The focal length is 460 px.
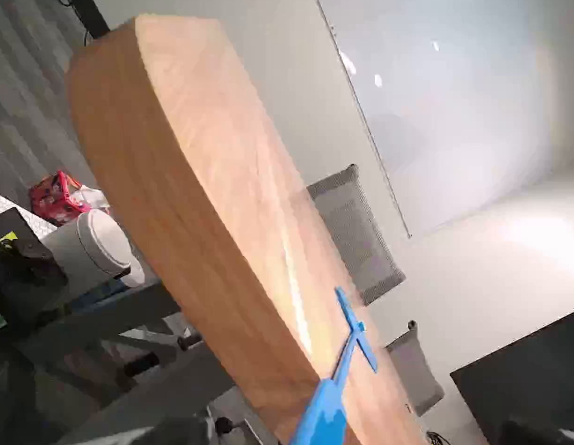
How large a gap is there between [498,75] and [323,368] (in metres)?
3.18

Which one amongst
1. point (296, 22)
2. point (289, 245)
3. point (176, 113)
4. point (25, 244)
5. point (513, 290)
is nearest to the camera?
point (176, 113)

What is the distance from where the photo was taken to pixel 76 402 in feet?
3.60

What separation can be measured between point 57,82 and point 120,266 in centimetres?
119.0

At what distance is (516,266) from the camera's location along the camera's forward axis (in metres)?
2.52

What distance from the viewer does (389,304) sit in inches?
109.62

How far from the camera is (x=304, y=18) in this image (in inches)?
106.52

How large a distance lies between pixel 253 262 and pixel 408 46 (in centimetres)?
292.6

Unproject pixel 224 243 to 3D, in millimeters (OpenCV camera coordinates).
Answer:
(-25, 7, 180)

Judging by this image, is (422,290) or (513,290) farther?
(422,290)

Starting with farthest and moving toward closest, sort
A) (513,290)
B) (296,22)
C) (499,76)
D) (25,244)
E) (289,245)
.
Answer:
(499,76)
(296,22)
(513,290)
(25,244)
(289,245)

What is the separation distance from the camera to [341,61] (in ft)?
9.22

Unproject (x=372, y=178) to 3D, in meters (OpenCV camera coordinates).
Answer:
(0.565, -0.318, 3.095)

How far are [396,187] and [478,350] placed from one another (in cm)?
135.8

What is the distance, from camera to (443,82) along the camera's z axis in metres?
2.89

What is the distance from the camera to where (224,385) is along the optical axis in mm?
606

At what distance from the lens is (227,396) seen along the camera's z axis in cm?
191.3

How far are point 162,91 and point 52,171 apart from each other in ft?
5.22

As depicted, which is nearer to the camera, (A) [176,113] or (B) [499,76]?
(A) [176,113]

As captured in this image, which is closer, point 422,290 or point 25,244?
point 25,244

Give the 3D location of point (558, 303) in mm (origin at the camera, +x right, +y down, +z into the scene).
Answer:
(1394, 385, 2131)

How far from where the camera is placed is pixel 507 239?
2.77 metres

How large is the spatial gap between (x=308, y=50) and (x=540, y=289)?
189.8 cm
